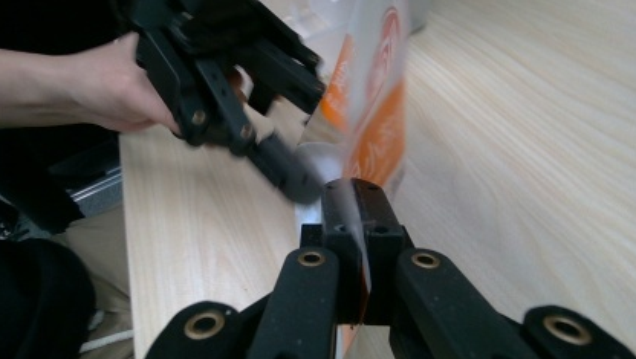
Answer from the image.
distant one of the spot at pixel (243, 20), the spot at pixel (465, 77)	The spot at pixel (465, 77).
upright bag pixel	(375, 112)
